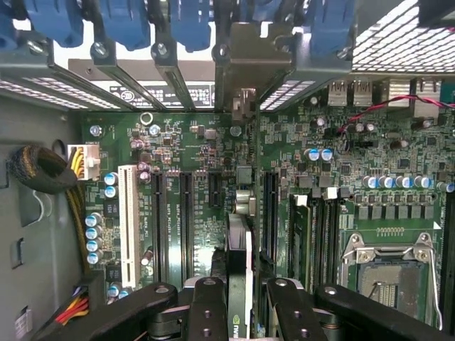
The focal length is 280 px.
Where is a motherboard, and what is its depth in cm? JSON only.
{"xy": [348, 209], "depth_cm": 21.2}
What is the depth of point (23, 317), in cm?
15.0
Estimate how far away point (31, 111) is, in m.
0.156
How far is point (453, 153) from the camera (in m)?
0.213
